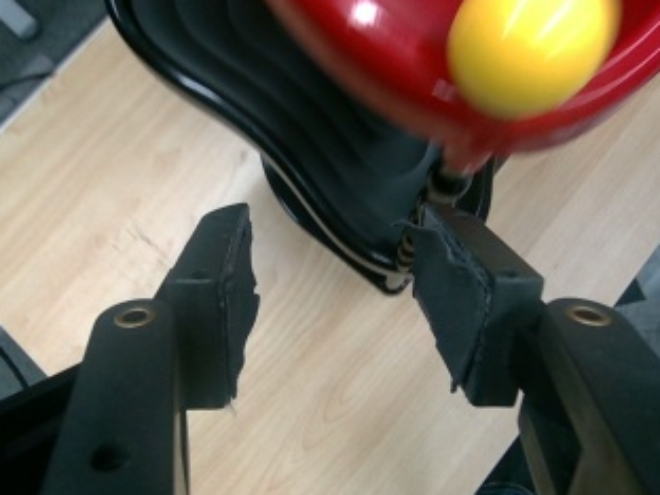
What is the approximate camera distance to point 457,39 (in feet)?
0.32

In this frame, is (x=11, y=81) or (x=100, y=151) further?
(x=11, y=81)

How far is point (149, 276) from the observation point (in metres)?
0.44

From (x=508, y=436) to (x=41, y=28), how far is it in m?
1.58

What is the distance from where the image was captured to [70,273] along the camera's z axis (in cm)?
43.9

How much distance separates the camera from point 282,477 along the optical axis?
0.39m

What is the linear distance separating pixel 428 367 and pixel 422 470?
0.281 ft

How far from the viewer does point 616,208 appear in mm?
434

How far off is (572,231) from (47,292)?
0.50 metres

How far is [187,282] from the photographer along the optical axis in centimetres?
7.8

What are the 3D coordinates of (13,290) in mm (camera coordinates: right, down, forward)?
(-318, 44, 437)

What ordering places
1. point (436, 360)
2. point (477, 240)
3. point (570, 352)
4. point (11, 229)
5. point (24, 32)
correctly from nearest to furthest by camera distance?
point (570, 352) < point (477, 240) < point (436, 360) < point (11, 229) < point (24, 32)

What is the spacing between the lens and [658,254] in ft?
1.61

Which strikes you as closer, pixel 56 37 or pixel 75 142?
pixel 75 142

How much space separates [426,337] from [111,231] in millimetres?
323

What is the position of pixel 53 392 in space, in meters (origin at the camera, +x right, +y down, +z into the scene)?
(-0.042, 0.022, 0.067)

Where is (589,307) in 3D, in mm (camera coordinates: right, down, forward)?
(42, 10, 77)

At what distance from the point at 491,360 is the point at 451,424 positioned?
0.35 metres

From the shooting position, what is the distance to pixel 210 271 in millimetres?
81

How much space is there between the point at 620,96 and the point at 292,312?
33.6 centimetres

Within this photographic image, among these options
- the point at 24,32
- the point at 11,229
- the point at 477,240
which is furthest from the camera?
the point at 24,32

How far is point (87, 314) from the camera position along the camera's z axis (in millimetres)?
429

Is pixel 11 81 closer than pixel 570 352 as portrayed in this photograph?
No
